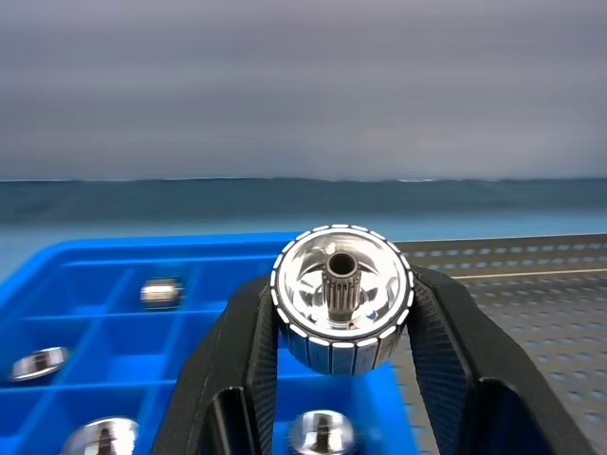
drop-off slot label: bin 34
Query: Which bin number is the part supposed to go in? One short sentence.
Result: The part should go in bin 34.
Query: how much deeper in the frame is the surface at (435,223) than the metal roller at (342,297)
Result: Around 349 mm, I think.
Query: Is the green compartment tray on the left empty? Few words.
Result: The tray is blue, and not empty.
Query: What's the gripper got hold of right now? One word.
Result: Knob
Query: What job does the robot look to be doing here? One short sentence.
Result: It seems to be moving round metal parts into or out of a divided tray.
